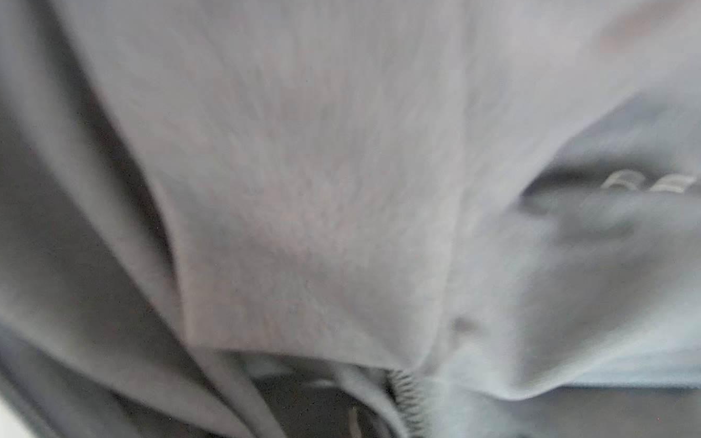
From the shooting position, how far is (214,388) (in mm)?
83

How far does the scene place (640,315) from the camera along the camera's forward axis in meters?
0.10

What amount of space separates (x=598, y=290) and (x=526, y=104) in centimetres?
4.8

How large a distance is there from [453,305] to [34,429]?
0.11m

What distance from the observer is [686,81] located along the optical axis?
0.299ft

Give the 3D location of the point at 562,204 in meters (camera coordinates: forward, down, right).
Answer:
(0.097, -0.003, 0.051)

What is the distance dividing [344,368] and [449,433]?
0.04 metres

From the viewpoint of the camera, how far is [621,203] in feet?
0.32

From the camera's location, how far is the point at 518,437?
11.2 cm

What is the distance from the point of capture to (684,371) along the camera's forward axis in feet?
0.37

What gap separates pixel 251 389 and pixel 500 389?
0.07 m

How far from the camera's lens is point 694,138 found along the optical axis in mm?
97

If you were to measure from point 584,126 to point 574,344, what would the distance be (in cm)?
5.0

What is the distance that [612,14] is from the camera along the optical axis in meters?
0.09

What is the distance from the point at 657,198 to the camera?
0.10 meters

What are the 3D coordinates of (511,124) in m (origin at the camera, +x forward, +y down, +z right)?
(0.085, -0.019, 0.034)

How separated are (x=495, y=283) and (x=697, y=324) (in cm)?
4.8

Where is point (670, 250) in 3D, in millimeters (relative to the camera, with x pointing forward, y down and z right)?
(98, 7, 74)
